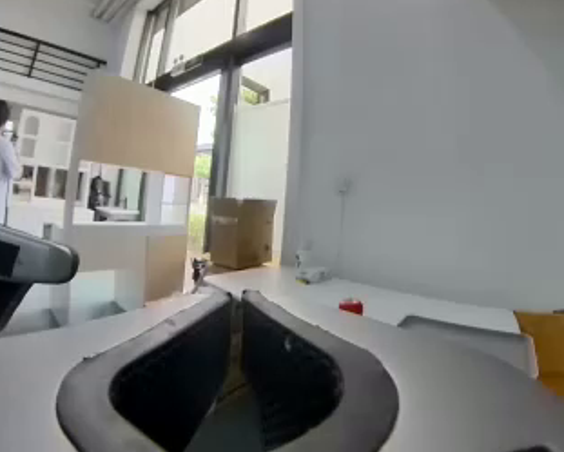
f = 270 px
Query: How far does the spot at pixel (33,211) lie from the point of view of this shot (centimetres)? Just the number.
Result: 249.6
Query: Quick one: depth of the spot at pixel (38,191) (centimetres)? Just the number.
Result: 266.9
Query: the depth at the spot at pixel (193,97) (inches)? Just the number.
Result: 116.1
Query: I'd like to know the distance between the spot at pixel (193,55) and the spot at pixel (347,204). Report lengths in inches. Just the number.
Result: 114.1
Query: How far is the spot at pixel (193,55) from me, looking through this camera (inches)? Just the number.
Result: 115.2
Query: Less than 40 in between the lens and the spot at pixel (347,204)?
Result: no
